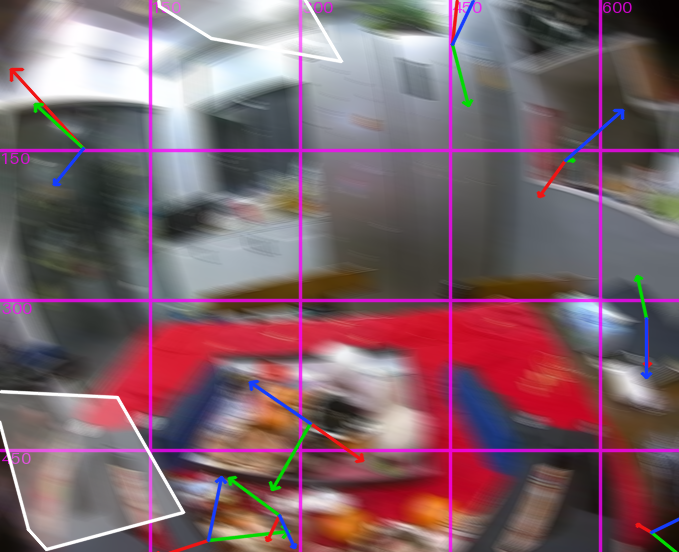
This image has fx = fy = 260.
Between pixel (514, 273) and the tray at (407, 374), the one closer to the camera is the tray at (407, 374).
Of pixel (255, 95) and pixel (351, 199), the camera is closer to pixel (351, 199).
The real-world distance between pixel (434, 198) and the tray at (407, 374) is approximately 97.8 cm.
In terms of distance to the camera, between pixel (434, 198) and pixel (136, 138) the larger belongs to pixel (136, 138).
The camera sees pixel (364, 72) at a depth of 85.8 cm.
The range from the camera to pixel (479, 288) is 60.1 cm.
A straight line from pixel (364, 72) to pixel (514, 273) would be 118.2 cm long.
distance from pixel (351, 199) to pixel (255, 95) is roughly 143.3 cm
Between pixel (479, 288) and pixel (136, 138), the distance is 251.0 cm.
